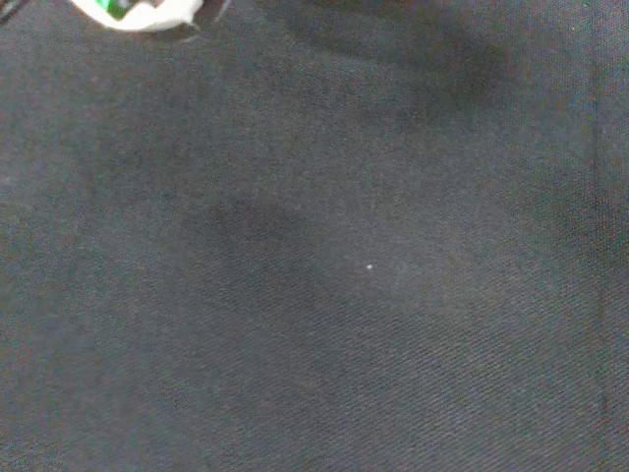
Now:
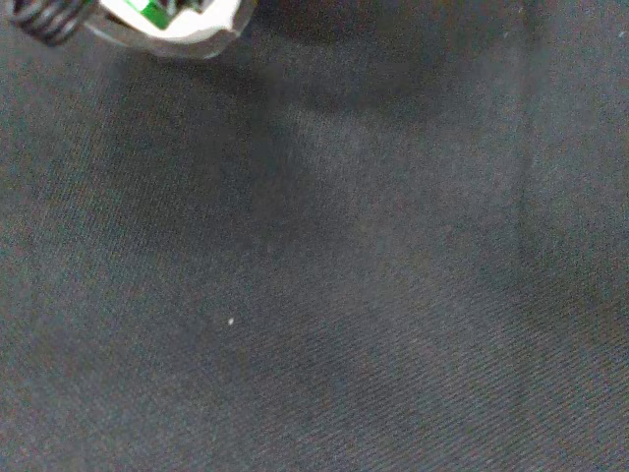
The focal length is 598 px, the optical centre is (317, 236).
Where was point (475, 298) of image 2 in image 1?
[554, 246]
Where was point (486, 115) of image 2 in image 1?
[556, 92]
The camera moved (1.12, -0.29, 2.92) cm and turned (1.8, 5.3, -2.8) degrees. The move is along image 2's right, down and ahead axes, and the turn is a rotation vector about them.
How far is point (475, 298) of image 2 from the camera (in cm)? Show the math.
In image 1: (554, 246)
Lens distortion: small
Corrected for the turn = (554, 246) rotated by (-1.8, -5.3, 2.8) degrees = (491, 274)
Parallax in y = 274 - 298 = -24 px
Pixels from centre = 274 - 236 = 38 px
Depth = (focal length * move down - pixels from centre * move ahead) / parallax = (598 * (-0.29) - 38 * 2.92) / (-24) = (-173.42 - 110.96) / (-24) = -284.38 / (-24) = 11.8 cm
